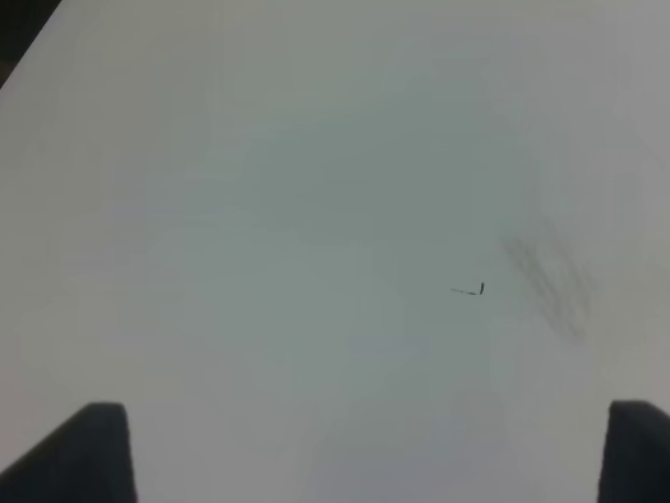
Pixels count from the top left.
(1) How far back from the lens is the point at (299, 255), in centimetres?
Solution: Its depth is about 42.9 cm.
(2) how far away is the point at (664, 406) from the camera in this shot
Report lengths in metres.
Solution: I'd estimate 0.385 m.
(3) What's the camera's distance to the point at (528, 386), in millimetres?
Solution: It's roughly 390 mm from the lens.
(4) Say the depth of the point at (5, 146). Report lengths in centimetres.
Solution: About 46.9 cm.
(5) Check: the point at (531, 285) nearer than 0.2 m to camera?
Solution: no
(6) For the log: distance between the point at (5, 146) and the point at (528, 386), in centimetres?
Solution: roughly 33.1 cm
